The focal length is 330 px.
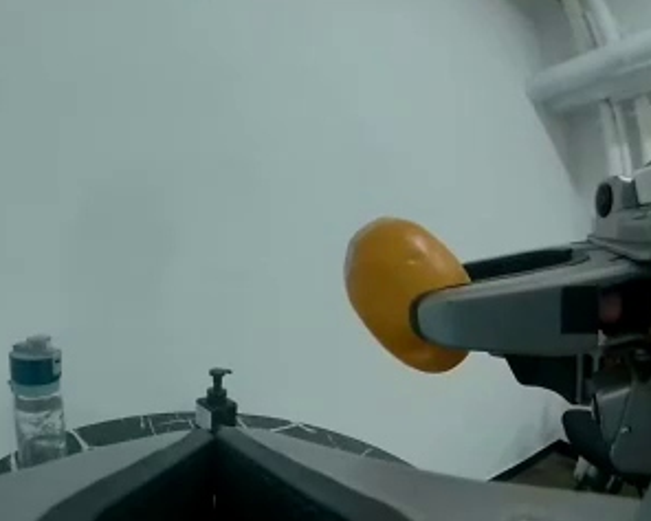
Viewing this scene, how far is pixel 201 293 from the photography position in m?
0.791

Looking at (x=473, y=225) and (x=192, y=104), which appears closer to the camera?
(x=192, y=104)

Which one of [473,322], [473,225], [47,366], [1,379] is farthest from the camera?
[473,225]

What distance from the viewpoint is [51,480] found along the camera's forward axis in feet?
0.163

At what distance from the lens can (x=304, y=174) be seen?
0.947 m

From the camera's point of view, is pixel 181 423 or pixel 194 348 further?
pixel 194 348

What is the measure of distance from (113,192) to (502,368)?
161.0 centimetres

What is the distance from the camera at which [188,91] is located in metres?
0.769

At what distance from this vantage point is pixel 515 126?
5.087 feet

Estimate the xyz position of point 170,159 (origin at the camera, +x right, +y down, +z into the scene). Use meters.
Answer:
(-0.379, -0.262, 0.749)

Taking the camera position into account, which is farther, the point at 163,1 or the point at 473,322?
the point at 163,1

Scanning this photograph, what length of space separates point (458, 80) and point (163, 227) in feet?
4.324

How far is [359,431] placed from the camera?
3.389 feet

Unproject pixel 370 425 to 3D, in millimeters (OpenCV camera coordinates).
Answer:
(166, 532, 1055)

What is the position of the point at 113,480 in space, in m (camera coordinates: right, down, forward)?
(-0.045, 0.053, 0.058)

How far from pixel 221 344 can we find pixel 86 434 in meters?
0.394

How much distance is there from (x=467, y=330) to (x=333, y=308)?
0.857m

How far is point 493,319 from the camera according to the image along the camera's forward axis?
0.444ft

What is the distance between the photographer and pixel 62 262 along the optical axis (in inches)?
23.98

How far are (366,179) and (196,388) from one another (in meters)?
0.794

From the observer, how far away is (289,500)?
7.1cm

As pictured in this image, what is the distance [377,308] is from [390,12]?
4.613 ft

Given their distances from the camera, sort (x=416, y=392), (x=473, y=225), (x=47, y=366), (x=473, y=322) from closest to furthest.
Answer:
(x=473, y=322) → (x=47, y=366) → (x=416, y=392) → (x=473, y=225)
